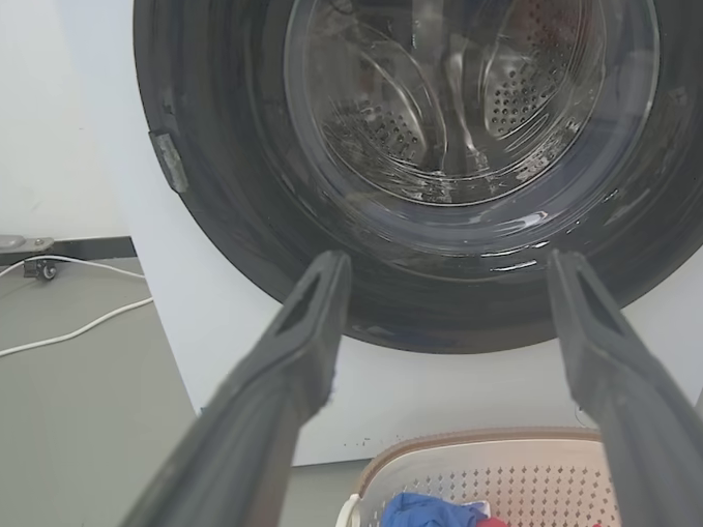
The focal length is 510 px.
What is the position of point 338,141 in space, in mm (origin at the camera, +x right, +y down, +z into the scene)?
(-12, -111, 467)

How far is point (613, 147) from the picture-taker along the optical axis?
0.431 m

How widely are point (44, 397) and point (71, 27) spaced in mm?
688

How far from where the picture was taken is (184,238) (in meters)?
0.491

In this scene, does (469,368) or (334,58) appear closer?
(334,58)

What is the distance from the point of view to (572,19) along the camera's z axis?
15.23 inches

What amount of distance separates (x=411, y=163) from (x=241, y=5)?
0.198 m

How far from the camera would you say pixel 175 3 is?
0.359 metres

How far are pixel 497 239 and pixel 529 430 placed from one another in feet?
0.668

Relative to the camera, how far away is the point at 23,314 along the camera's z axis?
1106mm

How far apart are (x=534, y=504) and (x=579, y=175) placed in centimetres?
36.5

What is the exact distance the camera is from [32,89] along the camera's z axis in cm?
101.9

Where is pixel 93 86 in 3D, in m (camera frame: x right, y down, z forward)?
(-0.193, -0.135, 0.418)

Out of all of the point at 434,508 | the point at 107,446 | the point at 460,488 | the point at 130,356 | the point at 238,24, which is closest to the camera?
the point at 238,24

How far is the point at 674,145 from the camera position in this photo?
0.381 metres

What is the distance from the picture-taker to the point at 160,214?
0.478 m

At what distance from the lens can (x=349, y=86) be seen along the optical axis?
1.453ft

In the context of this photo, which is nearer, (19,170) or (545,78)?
(545,78)

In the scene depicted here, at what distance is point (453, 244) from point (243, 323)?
0.225 meters

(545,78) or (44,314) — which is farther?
(44,314)

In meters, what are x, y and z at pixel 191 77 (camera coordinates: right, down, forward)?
(-0.114, -0.134, 0.385)

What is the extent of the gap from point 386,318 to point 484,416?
22.0 centimetres

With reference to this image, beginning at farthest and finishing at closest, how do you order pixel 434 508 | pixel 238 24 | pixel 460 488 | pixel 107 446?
pixel 107 446 > pixel 460 488 > pixel 434 508 > pixel 238 24
